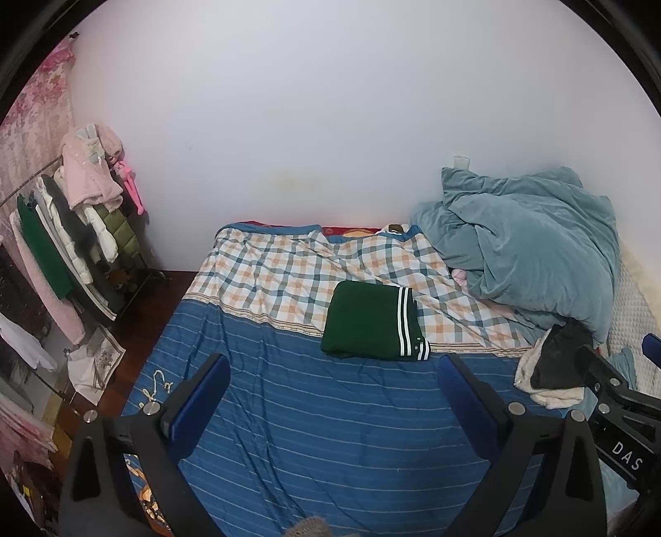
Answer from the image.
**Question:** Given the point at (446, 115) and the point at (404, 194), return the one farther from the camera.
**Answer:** The point at (404, 194).

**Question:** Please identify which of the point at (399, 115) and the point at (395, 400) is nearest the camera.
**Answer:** The point at (395, 400).

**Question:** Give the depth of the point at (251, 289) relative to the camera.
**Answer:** 39.0 in.

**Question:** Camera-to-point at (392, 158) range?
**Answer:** 40.8 in.

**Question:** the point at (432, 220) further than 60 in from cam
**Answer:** Nope.

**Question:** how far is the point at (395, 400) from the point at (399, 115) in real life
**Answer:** 42.7 in.

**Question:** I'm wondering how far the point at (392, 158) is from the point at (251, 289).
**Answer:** 33.3 in.

